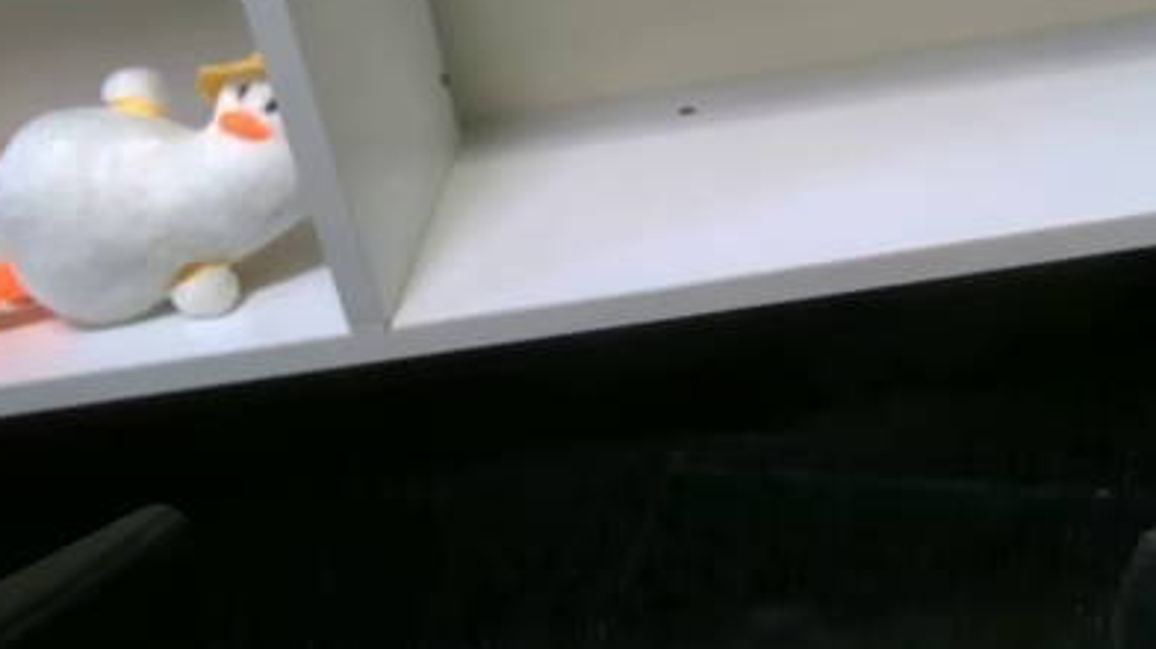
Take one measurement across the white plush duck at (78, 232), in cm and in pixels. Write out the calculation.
Physical size ≈ 7.6 cm
Opposite edges: (61, 112), (92, 322)
Size in the image = √((92 − 61)² + (322 − 112)²) = 212 px
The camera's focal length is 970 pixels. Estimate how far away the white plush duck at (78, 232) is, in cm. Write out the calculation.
Depth = focal length × physical size / size in the image = 970 × 7.6 / 212 = 34.8 cm
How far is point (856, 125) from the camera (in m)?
0.415
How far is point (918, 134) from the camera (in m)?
0.399
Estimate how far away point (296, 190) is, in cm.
34.3
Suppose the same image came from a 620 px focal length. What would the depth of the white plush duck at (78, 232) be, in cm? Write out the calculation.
Depth = focal length × physical size / size in the image = 620 × 7.6 / 212 = 22.2 cm
